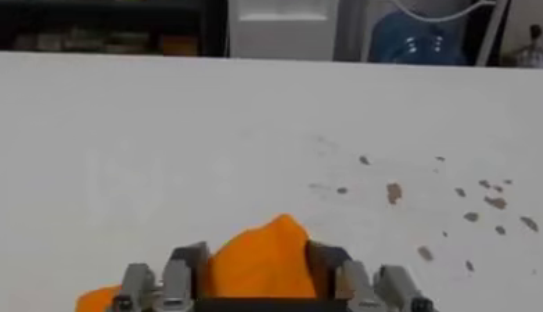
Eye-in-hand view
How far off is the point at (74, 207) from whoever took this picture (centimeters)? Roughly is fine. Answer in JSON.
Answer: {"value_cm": 26}
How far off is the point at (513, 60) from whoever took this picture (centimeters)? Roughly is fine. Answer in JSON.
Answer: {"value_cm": 152}
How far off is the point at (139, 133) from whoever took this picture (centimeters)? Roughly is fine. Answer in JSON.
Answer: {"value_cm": 31}
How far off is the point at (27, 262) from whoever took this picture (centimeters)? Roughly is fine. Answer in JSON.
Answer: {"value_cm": 23}
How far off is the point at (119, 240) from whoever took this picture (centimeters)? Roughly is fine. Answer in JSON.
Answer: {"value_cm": 24}
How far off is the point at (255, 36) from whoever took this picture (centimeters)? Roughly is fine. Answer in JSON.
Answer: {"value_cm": 127}
